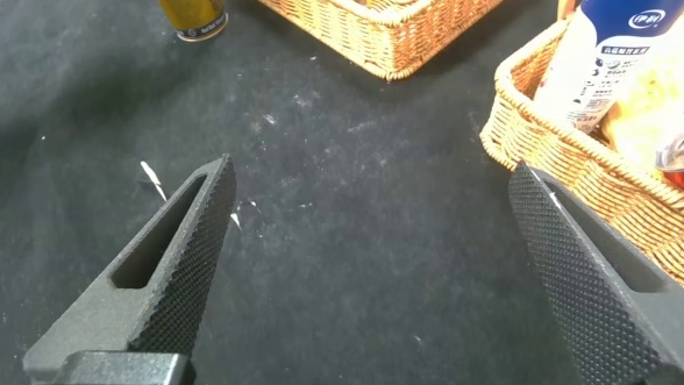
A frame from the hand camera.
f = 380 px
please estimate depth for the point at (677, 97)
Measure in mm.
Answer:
Approximately 246 mm.
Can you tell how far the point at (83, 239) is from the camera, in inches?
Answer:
About 13 in from the camera.
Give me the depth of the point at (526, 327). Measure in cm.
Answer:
That's 24 cm.
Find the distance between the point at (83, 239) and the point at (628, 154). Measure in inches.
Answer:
~17 in
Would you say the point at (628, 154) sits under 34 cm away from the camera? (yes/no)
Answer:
Yes.
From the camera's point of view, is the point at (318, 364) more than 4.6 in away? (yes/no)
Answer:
Yes.
